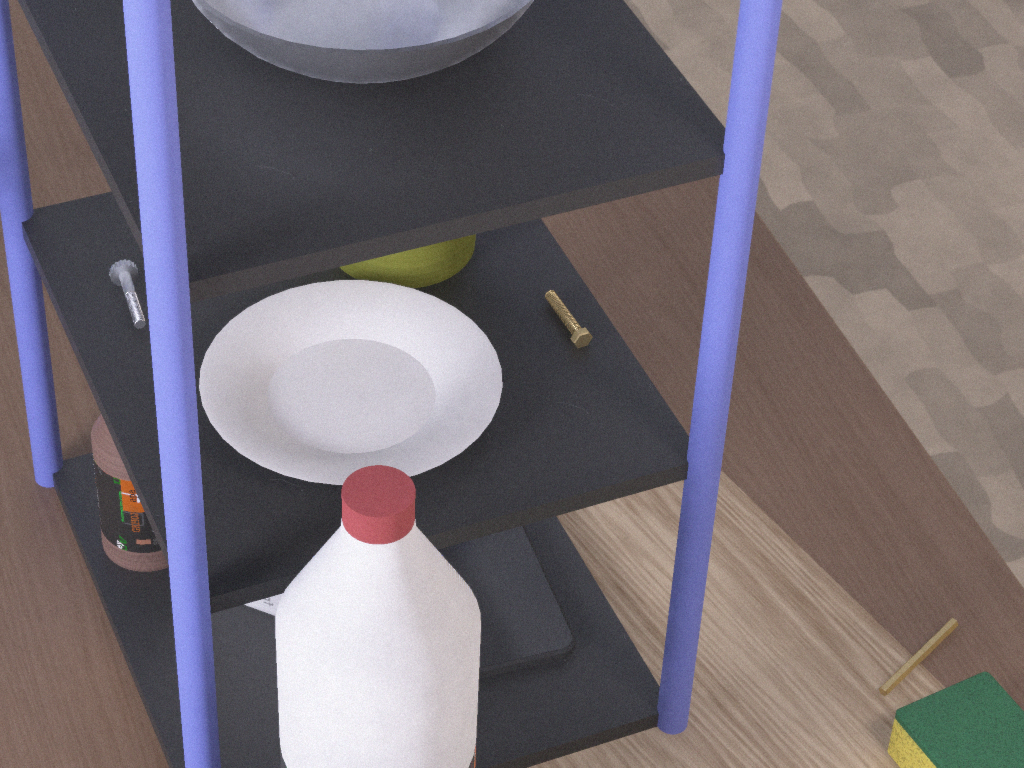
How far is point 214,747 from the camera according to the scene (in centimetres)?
118.6

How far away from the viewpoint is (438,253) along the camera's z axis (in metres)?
1.28

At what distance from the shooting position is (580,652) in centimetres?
135.8

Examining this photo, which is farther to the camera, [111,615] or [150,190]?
[111,615]

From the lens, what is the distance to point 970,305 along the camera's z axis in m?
2.62

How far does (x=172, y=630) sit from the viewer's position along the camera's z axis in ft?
4.46

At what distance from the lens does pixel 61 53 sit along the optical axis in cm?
111.3

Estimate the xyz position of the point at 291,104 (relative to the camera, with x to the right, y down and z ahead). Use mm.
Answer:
(-96, -122, 1091)

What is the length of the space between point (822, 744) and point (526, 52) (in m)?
0.43

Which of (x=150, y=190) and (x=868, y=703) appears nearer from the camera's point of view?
(x=150, y=190)

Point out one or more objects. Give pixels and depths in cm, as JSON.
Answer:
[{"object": "plate", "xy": [350, 380], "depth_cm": 123.1}]

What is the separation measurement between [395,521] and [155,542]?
39.3cm

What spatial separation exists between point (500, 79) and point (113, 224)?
0.971 ft

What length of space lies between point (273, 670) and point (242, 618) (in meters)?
0.04

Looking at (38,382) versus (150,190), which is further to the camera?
(38,382)

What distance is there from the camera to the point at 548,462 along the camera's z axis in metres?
1.20

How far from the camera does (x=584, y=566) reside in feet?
4.61

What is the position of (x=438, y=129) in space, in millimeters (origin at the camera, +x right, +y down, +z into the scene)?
(-32, -110, 1082)
